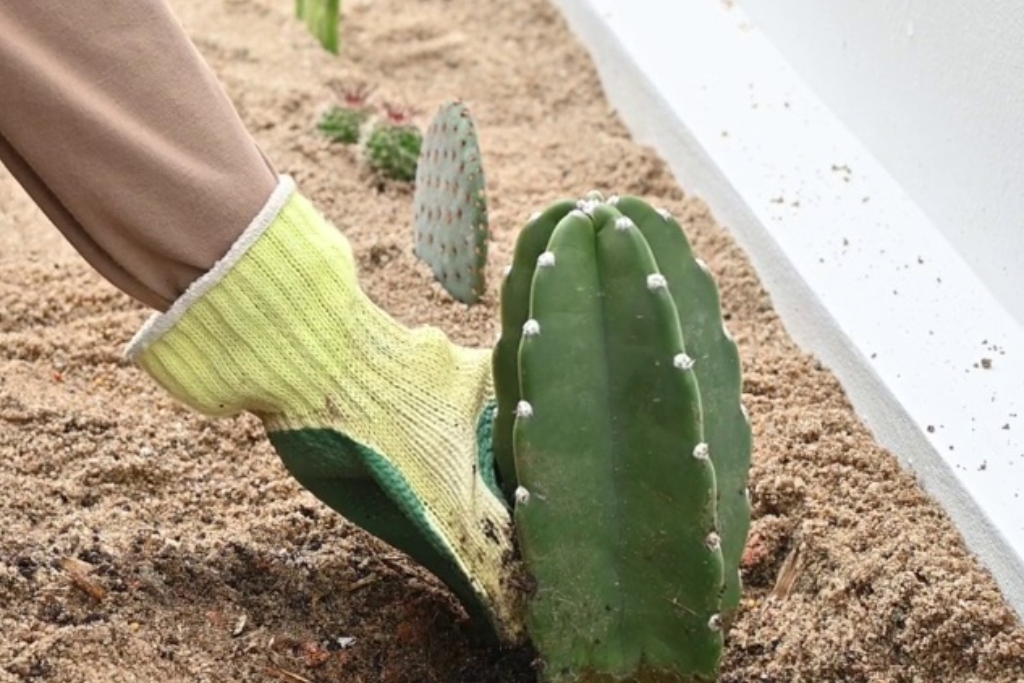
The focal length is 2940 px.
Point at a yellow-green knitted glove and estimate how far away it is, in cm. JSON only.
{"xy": [348, 398], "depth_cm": 117.1}
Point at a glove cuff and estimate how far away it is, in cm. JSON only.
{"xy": [267, 321], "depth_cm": 115.0}
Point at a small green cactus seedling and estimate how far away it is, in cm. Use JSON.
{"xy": [622, 473], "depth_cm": 109.9}
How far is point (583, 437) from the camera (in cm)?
109.9
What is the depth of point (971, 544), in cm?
122.3
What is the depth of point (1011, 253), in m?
1.300
